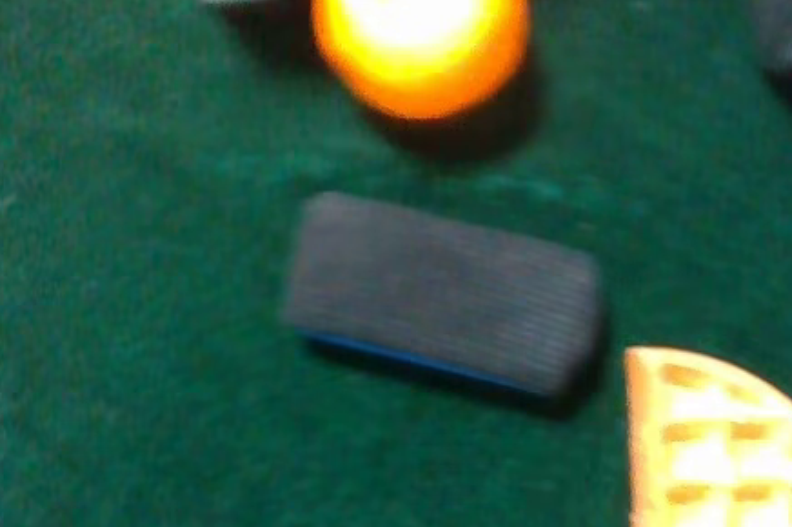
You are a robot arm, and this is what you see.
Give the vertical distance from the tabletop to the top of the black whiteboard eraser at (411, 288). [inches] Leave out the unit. 0.9
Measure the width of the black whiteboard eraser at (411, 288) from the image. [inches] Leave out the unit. 2.2
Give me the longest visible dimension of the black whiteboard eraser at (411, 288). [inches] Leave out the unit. 4.8
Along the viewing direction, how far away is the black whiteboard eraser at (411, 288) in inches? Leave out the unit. 16.5
